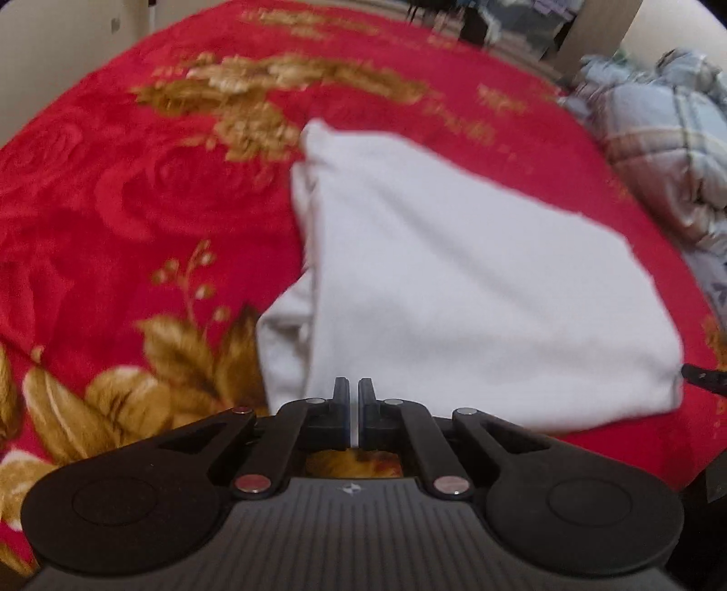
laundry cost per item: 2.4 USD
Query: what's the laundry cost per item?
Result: 2.4 USD
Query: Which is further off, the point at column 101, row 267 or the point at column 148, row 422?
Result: The point at column 101, row 267.
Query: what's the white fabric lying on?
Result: It's lying on a red cover with a gold floral pattern.
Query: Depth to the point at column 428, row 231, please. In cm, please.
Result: Roughly 25.8 centimeters.
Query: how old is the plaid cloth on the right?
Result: Can't tell its age from a photo.
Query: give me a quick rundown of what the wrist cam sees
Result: A white piece of fabric is laid out on a red cover with a gold floral pattern. The black gripper is at the bottom of the view, and there's a bunched-up plaid cloth at the upper right. Some dark items are blurry in the background at the top.
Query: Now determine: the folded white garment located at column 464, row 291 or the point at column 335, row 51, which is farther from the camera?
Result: The point at column 335, row 51.
